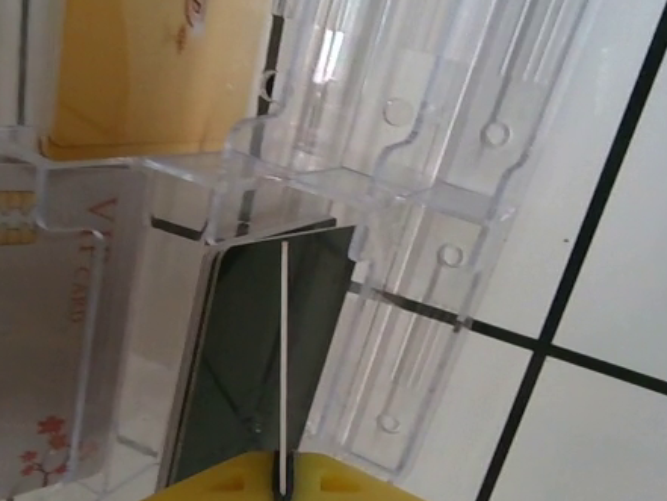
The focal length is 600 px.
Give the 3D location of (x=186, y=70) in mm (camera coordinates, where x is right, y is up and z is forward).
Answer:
(-28, 35, 114)

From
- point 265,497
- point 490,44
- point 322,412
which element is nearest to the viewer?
point 265,497

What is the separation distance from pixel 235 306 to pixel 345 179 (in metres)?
0.076

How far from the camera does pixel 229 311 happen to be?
11.9cm

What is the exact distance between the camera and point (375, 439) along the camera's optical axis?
205 millimetres

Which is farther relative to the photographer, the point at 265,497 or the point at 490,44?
the point at 490,44

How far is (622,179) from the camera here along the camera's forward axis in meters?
0.164

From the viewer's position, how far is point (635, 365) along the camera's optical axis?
174 millimetres

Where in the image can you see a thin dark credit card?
(285, 339)

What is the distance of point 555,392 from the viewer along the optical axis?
0.600 feet

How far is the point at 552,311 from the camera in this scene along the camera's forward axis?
0.582ft

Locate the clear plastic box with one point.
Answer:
(445, 127)

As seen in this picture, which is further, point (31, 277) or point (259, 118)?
point (259, 118)

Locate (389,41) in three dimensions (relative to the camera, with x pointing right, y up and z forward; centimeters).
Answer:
(1.5, 5.8, 17.1)

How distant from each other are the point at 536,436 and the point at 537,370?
0.022 m

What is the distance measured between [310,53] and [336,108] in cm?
1.8

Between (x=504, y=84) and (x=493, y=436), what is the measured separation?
107 mm

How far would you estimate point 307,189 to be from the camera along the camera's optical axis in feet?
0.578

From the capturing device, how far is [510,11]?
0.161m
